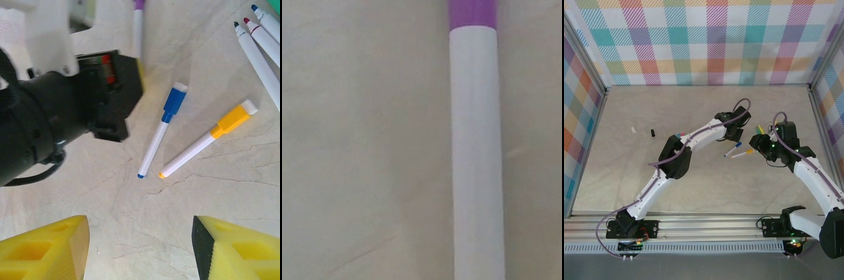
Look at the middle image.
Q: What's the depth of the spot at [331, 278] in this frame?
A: 10 centimetres
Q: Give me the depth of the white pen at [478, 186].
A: 9 centimetres
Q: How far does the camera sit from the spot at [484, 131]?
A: 9 centimetres
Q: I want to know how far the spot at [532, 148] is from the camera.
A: 9 centimetres
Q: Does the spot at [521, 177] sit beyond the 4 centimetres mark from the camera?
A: yep
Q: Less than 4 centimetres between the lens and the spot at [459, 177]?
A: nope
